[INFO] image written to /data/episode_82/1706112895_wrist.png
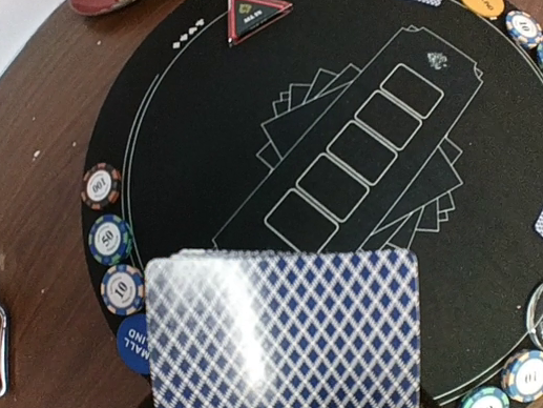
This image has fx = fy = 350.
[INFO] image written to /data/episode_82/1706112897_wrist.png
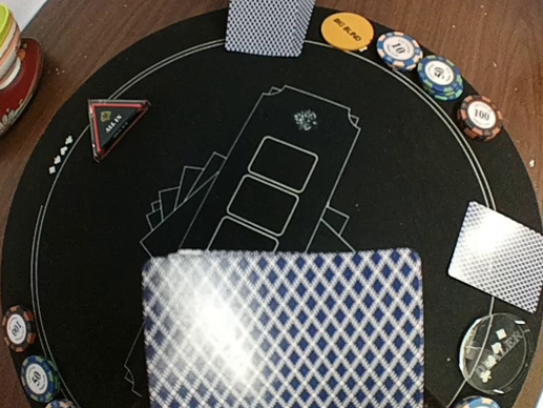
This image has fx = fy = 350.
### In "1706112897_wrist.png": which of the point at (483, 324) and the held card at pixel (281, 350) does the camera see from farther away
The point at (483, 324)

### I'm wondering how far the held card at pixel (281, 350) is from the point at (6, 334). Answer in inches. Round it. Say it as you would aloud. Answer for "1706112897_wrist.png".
Twelve inches

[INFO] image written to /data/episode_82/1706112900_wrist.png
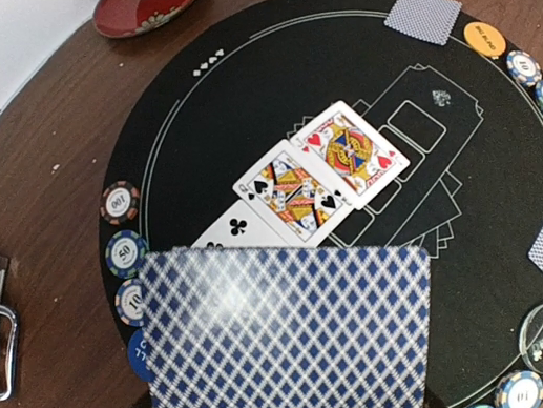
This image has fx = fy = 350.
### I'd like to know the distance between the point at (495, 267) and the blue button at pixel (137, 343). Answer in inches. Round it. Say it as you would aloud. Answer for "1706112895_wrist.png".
Eleven inches

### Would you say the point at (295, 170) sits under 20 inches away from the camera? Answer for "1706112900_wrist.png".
Yes

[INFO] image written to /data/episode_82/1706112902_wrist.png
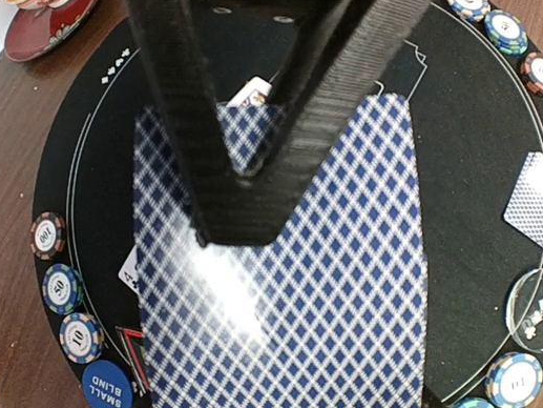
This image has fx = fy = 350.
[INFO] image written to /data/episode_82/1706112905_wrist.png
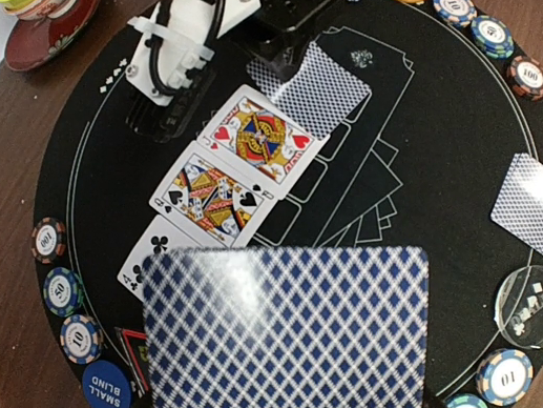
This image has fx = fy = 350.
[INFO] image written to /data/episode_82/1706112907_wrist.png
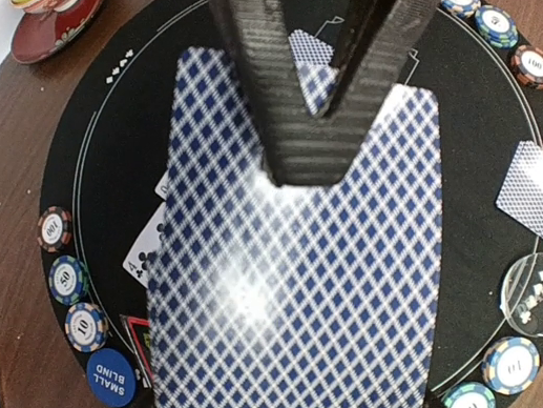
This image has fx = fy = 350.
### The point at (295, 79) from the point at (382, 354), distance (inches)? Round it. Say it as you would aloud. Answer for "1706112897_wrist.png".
Ten inches

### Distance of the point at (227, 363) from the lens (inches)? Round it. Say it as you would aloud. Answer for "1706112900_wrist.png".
Three inches

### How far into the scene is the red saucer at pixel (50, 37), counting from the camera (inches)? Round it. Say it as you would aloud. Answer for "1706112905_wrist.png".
Fourteen inches

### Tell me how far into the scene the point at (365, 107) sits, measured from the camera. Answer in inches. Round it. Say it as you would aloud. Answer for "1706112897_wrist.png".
Eleven inches

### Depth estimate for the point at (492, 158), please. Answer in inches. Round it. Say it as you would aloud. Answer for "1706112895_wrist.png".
Nine inches

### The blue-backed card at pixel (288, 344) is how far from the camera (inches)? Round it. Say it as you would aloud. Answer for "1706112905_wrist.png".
Three inches

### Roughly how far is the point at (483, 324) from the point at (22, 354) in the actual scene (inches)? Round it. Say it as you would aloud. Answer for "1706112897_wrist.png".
Fifteen inches

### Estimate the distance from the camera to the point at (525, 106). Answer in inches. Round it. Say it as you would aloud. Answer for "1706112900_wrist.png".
Eleven inches

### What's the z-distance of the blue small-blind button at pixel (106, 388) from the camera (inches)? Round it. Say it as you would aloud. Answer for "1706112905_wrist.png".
Nine inches

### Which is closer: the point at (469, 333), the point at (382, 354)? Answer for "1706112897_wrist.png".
The point at (382, 354)

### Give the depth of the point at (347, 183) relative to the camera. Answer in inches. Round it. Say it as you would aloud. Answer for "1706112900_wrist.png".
Eleven inches

